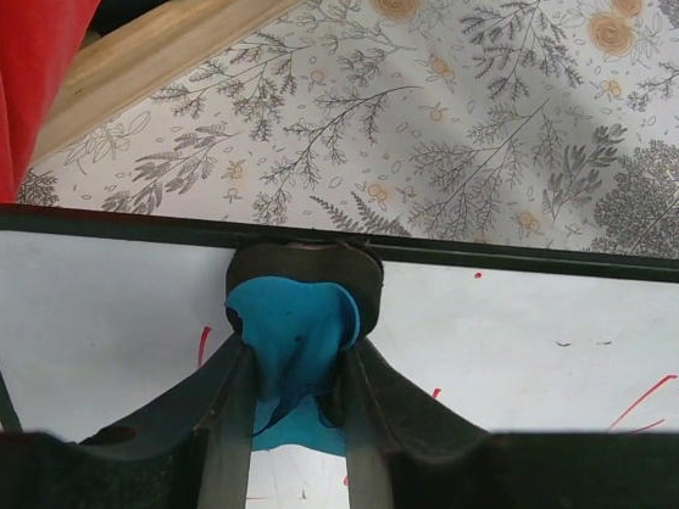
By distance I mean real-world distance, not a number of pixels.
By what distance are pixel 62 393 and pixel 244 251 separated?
8.7 cm

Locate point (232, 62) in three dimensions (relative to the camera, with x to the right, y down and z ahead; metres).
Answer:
(-0.075, -0.133, 0.362)

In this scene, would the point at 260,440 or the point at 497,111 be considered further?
the point at 497,111

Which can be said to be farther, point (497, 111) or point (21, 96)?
point (497, 111)

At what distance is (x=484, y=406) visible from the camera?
177 mm

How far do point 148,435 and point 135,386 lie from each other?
0.100 metres

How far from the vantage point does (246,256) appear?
123mm

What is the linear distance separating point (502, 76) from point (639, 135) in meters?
0.116

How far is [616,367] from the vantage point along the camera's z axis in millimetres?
171

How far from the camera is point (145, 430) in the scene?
73 mm

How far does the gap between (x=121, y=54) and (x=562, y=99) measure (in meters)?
0.317

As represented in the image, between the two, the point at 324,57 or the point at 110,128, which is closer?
the point at 110,128

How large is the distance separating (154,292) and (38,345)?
0.042 m

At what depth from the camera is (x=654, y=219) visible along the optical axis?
0.395m

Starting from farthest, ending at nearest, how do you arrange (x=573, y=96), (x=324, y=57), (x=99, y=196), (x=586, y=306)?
1. (x=573, y=96)
2. (x=324, y=57)
3. (x=99, y=196)
4. (x=586, y=306)

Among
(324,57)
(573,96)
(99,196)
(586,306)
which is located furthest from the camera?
(573,96)

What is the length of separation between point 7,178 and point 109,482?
222 mm

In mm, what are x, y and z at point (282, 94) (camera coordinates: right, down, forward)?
(-40, -111, 363)

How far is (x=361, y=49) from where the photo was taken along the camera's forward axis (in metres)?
0.387

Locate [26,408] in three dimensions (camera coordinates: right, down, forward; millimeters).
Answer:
(-102, 50, 163)

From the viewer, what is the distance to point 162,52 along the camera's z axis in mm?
317

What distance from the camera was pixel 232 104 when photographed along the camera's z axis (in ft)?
1.158

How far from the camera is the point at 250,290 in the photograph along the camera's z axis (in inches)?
4.63
